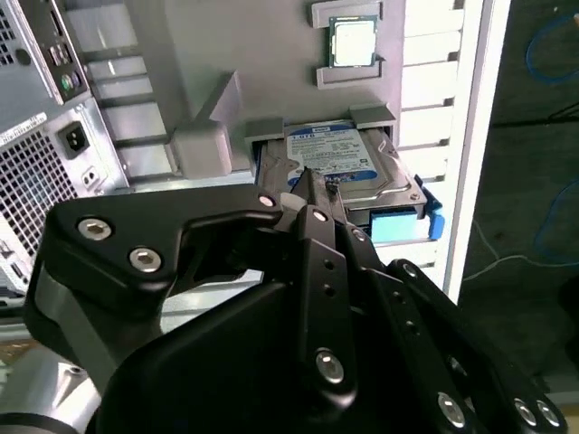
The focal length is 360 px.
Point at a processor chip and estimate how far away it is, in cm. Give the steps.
Pixel: (353, 33)
Edges: (330, 41), (375, 41)
Apparent size = 375 - 330 = 45 px
Real size ~ 3.5 cm
Depth = focal length * real size / apparent size = 360 * 3.5 / 45 = 28.0 cm
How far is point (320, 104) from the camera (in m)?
0.320
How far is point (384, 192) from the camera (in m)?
0.215
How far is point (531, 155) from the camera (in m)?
1.247
